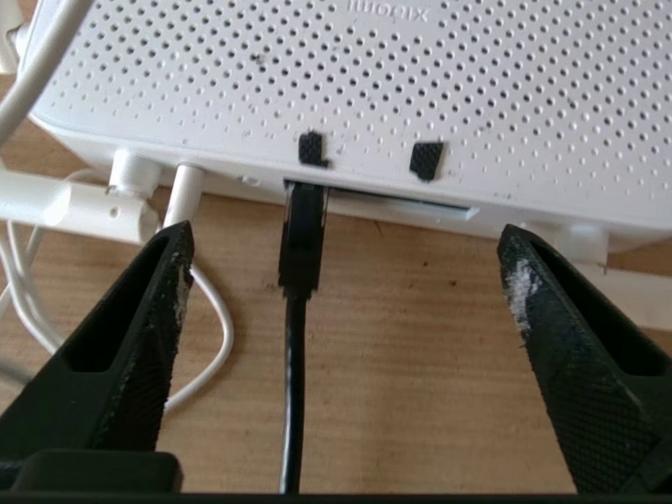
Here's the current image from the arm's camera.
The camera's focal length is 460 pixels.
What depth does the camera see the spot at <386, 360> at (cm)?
Approximately 15.7 centimeters.

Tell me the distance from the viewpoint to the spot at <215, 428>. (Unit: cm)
Approximately 15.1 centimeters.

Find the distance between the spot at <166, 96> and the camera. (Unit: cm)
Approximately 13.4 centimeters.

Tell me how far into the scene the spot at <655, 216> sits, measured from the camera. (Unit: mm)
Approximately 131 millimeters.

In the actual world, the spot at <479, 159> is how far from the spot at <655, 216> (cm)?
Approximately 5.1 centimeters.

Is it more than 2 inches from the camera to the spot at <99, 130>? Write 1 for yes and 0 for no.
1

